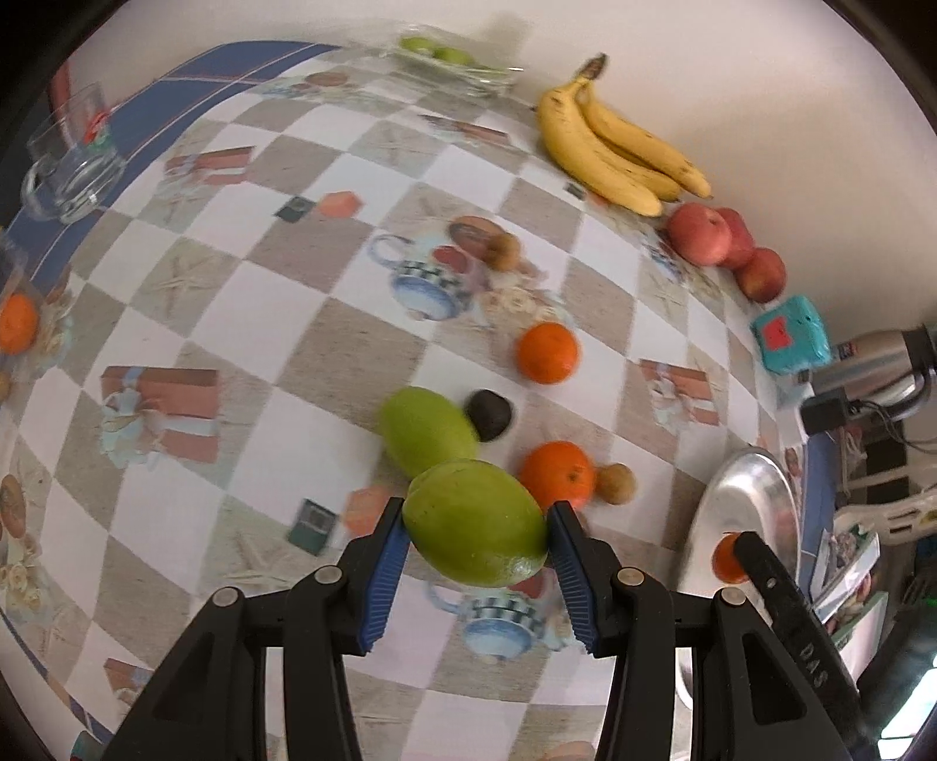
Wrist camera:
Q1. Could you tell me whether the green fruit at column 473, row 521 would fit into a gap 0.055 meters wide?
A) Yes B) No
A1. A)

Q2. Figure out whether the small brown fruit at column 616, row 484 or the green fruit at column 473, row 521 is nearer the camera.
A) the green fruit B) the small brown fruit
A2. A)

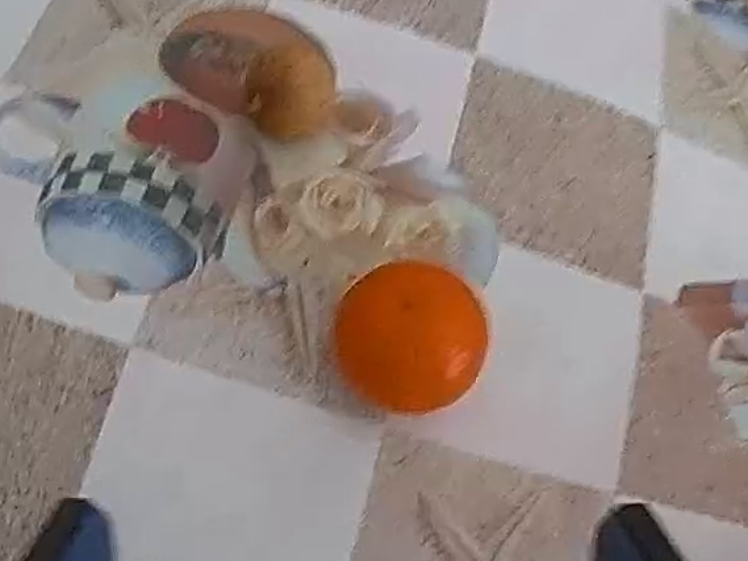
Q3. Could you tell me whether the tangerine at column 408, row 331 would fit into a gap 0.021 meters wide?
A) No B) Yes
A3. A)

